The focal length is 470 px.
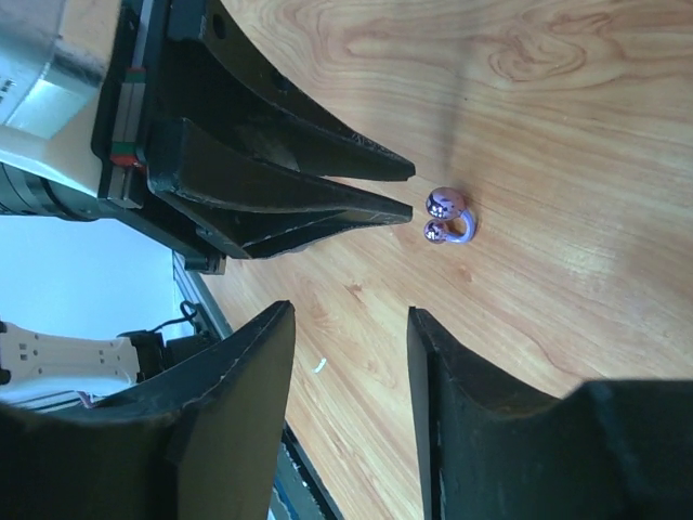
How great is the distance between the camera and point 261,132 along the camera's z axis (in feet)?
0.609

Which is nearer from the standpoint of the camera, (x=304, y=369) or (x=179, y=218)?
(x=179, y=218)

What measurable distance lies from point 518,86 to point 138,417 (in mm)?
183

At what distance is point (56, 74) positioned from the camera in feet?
0.304

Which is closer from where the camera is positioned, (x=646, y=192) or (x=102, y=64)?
(x=102, y=64)

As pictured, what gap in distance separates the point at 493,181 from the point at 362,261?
0.126 m

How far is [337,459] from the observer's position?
38.4 centimetres

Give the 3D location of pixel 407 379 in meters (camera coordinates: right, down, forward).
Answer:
(0.037, 0.073, 0.281)

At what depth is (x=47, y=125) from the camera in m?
0.110

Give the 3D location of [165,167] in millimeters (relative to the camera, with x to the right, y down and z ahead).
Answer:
(-51, -26, 134)

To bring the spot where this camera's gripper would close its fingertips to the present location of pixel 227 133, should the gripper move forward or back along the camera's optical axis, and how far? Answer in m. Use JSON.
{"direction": "forward", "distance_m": 0.030}

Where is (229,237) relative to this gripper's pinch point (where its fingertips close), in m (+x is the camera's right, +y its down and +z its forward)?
(-0.048, -0.026, 0.041)

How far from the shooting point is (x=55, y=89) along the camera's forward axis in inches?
3.82

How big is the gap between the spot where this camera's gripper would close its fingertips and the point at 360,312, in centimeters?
17.2

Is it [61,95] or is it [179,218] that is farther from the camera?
[179,218]

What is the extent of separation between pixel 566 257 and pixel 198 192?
0.135 m

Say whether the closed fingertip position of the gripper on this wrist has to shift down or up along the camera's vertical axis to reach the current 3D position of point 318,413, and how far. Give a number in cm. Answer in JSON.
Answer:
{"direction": "down", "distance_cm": 11.6}

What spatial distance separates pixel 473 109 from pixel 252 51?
0.100 meters

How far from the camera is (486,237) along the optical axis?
0.210 m

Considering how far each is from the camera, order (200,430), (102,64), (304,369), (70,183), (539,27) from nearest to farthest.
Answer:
(200,430) → (102,64) → (70,183) → (539,27) → (304,369)

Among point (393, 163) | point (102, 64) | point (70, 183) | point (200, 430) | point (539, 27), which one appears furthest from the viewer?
point (393, 163)

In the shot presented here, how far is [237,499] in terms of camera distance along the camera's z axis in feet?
0.279

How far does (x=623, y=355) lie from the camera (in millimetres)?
160

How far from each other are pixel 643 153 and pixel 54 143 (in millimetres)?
173

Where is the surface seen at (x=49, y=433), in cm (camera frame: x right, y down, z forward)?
(-2.6, 1.5, 4.1)

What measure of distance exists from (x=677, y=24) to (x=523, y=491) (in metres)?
0.152

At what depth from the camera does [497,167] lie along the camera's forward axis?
0.655 ft
